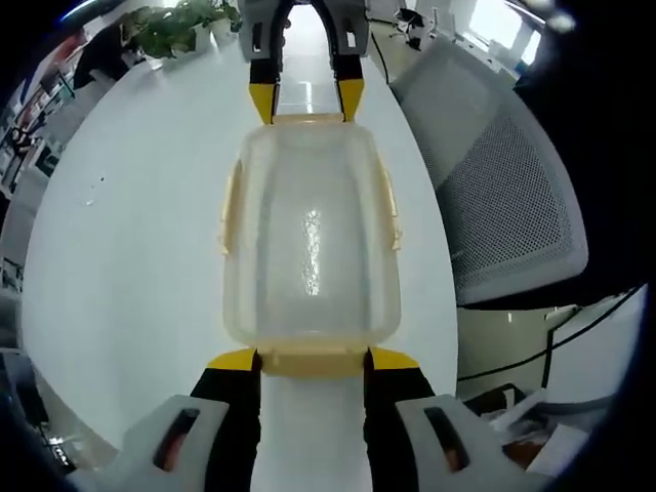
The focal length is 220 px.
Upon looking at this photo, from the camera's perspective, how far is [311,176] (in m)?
0.175

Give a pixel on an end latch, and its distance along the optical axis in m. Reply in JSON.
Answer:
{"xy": [311, 364], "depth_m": 0.110}

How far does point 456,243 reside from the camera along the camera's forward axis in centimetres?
24.8

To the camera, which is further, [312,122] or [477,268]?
[477,268]

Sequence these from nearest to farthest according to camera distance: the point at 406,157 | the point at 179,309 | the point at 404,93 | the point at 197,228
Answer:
the point at 179,309, the point at 197,228, the point at 406,157, the point at 404,93

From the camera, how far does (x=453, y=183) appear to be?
265 mm

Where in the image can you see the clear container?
[311, 231]

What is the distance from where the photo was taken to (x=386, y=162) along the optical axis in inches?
10.64

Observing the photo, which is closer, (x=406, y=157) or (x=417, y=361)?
(x=417, y=361)

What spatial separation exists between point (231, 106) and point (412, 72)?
35.5cm

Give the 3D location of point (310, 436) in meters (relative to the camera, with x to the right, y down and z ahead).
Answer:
(-0.012, 0.194, 0.163)

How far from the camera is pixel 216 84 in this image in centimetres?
33.2

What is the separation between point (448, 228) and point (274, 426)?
1.071 ft

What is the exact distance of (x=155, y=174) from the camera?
0.251 m

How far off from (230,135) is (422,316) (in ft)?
1.155

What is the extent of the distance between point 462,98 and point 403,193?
212 millimetres

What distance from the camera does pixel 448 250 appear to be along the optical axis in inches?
9.22

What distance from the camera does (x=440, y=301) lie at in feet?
0.701

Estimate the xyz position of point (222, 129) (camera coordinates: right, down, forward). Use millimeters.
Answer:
(-155, -188, 280)
